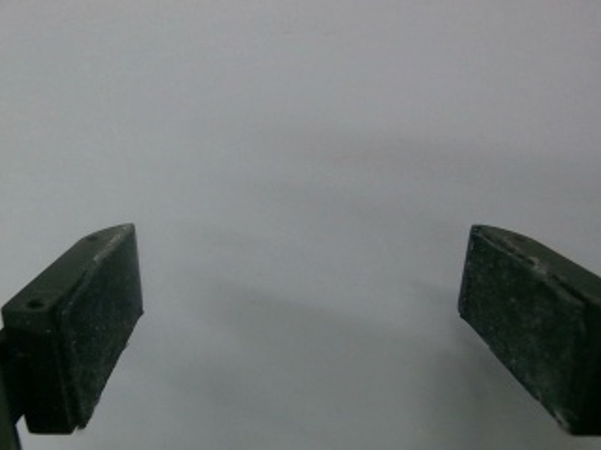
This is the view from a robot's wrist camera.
[request] camera to pixel [68, 218] distance pls
Tell me briefly.
[reply] Roughly 5.6 in from the viewpoint.
[request] distance from camera to pixel [277, 259]? Tell me briefly.
[reply] Roughly 4.9 in.
[request] How far off is pixel [81, 203] from whoever took this picture? Answer in a sentence.
[reply] Pixel [81, 203] sits about 5.7 in away.
[request] Depth to pixel [186, 162], please. Answer in a sentence.
[reply] I'd say 5.8 in.
[request] Measure pixel [92, 147] to pixel [175, 120], straight line. Tell me briefly.
[reply] Approximately 1.4 in.
[request] Tell me how far into the scene pixel [369, 42] sits, measured from the camera. Answer in a sentence.
[reply] That's 6.6 in.
[request] Straight-line distance, pixel [81, 203] to pixel [186, 162]? Tell me briefly.
[reply] Straight line: 1.6 in.
